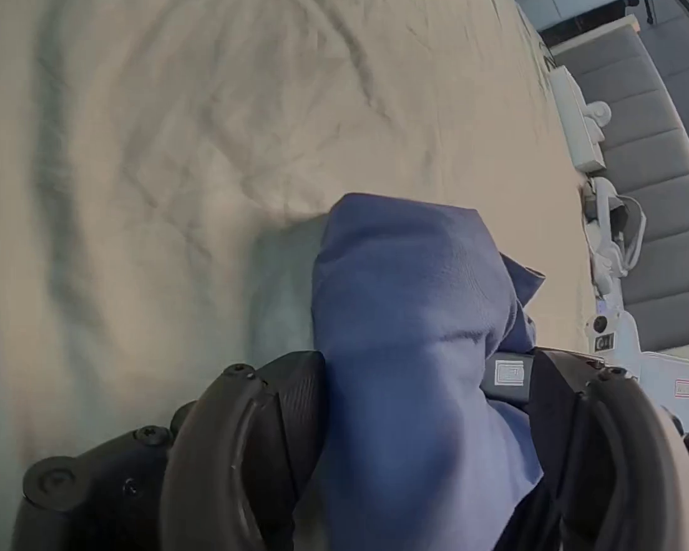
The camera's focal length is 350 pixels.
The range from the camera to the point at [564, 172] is 60.5 cm.
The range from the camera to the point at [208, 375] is 11.3 cm.
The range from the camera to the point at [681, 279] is 64.7 cm.
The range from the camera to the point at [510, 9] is 66.2 cm.
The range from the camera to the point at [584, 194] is 72.5 cm.
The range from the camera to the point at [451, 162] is 25.7 cm.
